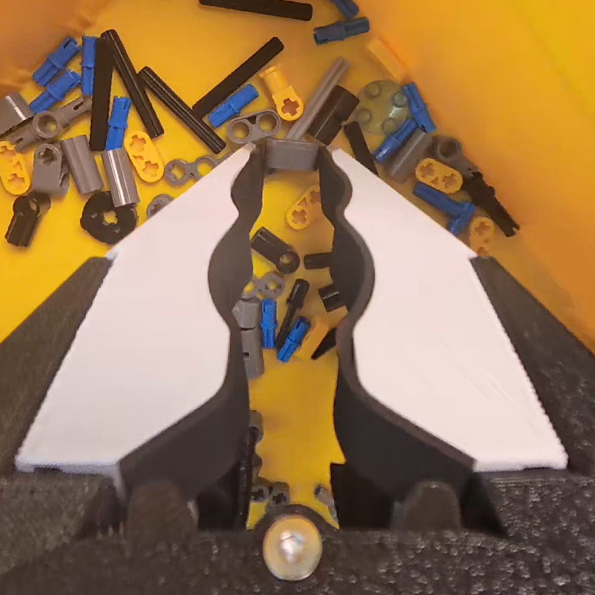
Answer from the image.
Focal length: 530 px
[request] What's the depth of the spot at pixel 303,100 in this frame?
[1] 6 in [2] 4 in
[reply] 1
[request] What's the depth of the spot at pixel 540,208 in this frame?
[1] 3 in [2] 2 in [3] 1 in [4] 5 in
[reply] 4
[request] The spot at pixel 557,213 and the spot at pixel 405,162: which is further from the camera?
[1] the spot at pixel 557,213 [2] the spot at pixel 405,162
[reply] 2
[request] Tell me the distance from the camera to the spot at pixel 330,294.
[1] 7 in [2] 48 in [3] 13 in [4] 25 in
[reply] 1
[request] quick check: the spot at pixel 2,333 or the spot at pixel 189,260 closer to cam?
[1] the spot at pixel 189,260 [2] the spot at pixel 2,333
[reply] 1
[request] How far does the spot at pixel 2,333 sit from the spot at pixel 557,213?
[1] 6 in [2] 10 in [3] 3 in [4] 4 in
[reply] 1
